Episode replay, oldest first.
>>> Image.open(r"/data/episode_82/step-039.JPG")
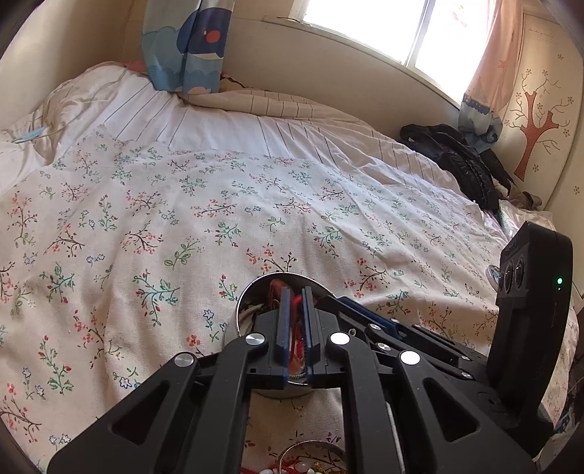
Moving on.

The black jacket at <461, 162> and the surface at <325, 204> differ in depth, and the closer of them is the surface at <325, 204>.
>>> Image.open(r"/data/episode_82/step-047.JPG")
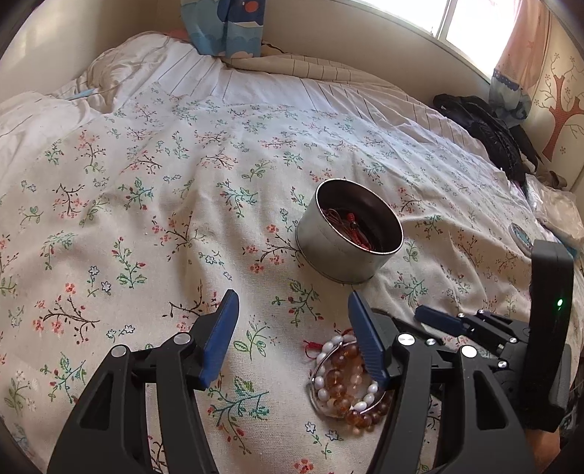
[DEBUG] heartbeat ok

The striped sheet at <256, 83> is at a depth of 57.7cm.
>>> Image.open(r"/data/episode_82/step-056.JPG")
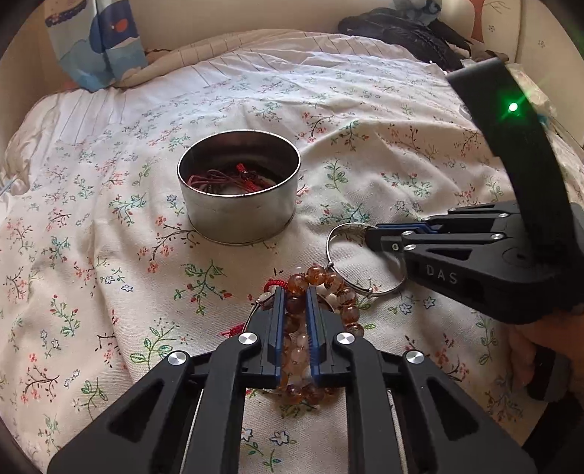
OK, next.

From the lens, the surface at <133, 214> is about 18.2cm away.
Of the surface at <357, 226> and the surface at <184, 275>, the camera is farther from the surface at <357, 226>.
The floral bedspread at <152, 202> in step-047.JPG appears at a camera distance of 21.8cm.
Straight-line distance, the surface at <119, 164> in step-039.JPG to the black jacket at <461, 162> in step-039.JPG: 114.7cm.
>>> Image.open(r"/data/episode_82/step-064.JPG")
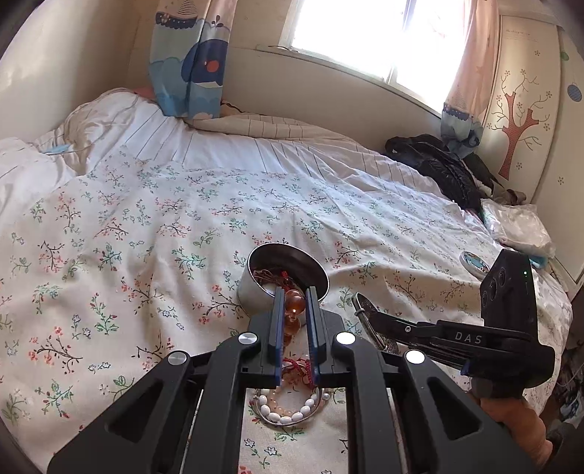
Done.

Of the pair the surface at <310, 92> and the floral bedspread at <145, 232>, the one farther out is the surface at <310, 92>.
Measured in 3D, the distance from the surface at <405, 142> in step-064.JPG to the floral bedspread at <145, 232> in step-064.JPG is 119.2cm.
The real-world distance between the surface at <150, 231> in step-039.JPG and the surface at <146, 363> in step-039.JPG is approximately 14.6cm.
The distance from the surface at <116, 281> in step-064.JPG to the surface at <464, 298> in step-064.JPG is 54.8cm.
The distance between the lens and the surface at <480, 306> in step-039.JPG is 23.7cm.
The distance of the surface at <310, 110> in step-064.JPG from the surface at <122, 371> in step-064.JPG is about 118.9cm.
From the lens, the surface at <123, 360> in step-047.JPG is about 5.6cm away.
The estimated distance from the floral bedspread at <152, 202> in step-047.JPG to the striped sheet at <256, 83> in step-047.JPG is 56.0cm.
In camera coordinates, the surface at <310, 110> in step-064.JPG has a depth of 102.2cm.
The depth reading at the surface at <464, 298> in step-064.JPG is 32.3cm.
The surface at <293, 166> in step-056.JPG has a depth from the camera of 18.0cm.
